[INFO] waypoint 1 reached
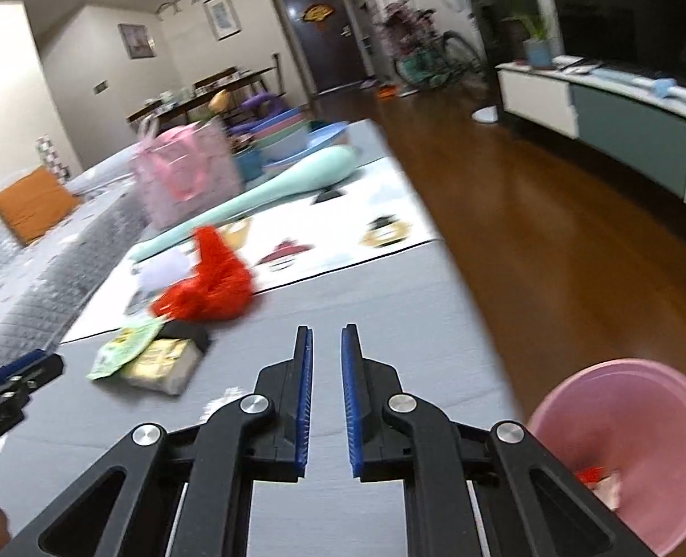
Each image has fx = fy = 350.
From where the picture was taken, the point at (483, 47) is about 160.4 centimeters away.
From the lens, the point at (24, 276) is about 91.6 centimeters away.
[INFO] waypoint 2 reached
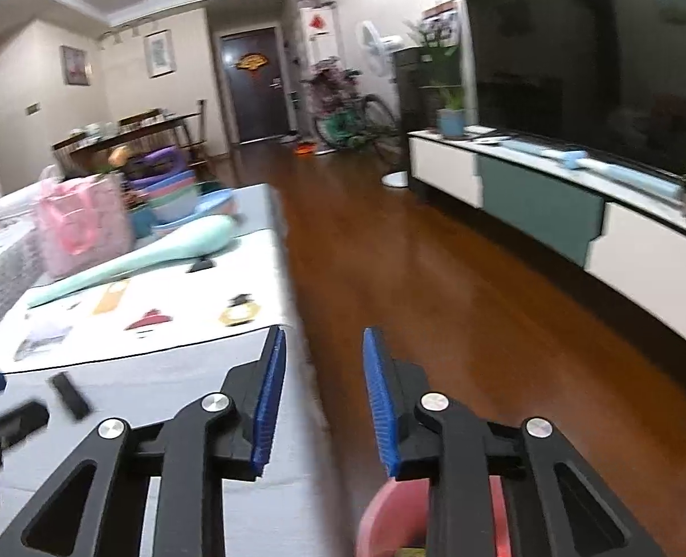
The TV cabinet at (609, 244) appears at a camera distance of 72.2 centimeters.
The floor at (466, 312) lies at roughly 105.6 centimeters from the camera.
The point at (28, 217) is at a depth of 129.7 centimeters.
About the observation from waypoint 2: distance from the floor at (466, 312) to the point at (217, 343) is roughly 86.1 centimeters
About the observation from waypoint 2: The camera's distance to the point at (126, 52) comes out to 342.7 centimeters.
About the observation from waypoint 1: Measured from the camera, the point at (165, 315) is 35.5 centimeters away.
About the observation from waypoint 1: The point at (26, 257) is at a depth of 112.2 centimeters.
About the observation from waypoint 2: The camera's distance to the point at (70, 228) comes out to 50.9 centimeters.
